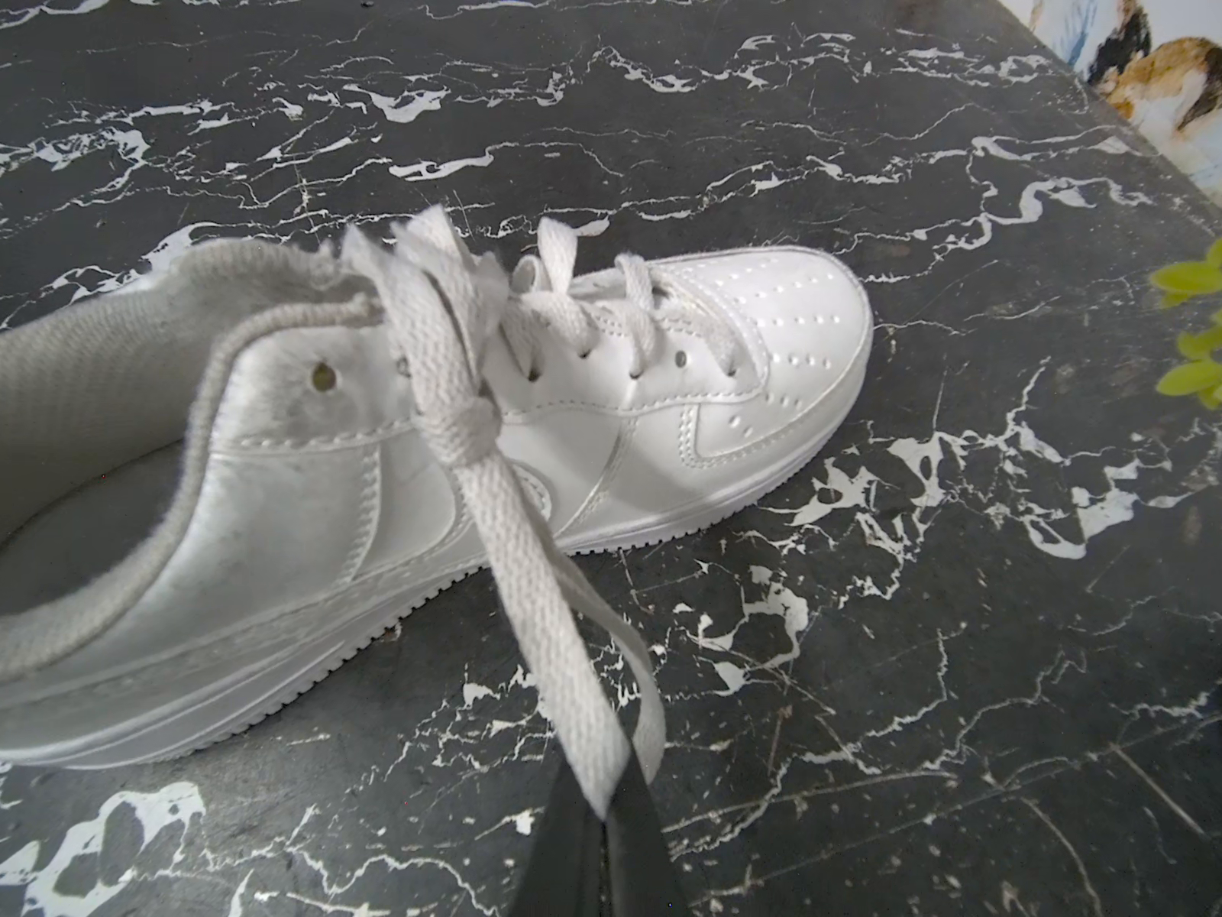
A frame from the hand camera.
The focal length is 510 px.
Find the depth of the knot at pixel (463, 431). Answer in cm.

8.6 centimetres

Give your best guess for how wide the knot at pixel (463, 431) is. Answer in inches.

0.5 inches

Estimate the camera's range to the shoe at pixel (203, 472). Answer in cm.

8.2 centimetres

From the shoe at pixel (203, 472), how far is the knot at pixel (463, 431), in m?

0.041 metres

